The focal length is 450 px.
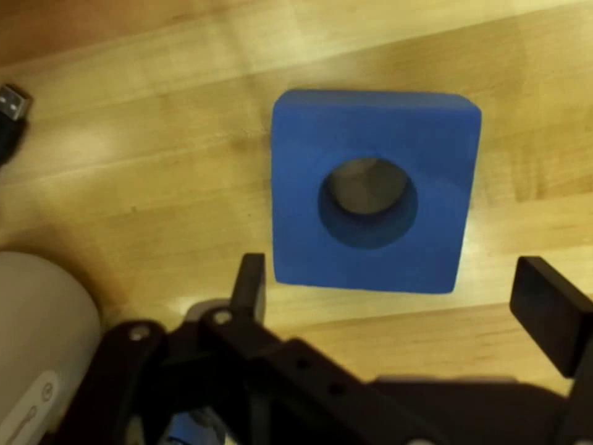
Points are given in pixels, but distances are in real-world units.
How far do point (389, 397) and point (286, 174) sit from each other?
11.0 cm

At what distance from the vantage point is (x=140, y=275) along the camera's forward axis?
246 millimetres

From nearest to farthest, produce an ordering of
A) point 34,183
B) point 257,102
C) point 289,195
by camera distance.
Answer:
point 289,195 → point 257,102 → point 34,183

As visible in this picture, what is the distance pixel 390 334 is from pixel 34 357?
0.554 ft

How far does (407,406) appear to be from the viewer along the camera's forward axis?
0.084 meters

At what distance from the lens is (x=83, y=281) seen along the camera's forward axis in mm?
252

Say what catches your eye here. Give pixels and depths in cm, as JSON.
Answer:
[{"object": "blue block", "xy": [369, 266], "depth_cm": 18.6}]

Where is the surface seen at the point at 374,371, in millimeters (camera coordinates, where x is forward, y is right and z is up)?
(253, 43, -84)

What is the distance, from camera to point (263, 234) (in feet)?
0.746

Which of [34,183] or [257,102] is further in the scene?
[34,183]

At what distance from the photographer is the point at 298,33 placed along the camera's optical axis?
7.40 inches

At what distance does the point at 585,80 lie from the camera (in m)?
0.180

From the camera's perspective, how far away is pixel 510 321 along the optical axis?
228 mm

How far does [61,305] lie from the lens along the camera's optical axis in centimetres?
22.5

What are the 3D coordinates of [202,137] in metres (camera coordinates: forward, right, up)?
(0.211, -0.043, 0.039)

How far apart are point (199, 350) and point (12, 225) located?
7.31 inches

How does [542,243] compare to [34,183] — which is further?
[34,183]

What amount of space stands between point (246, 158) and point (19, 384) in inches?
5.28
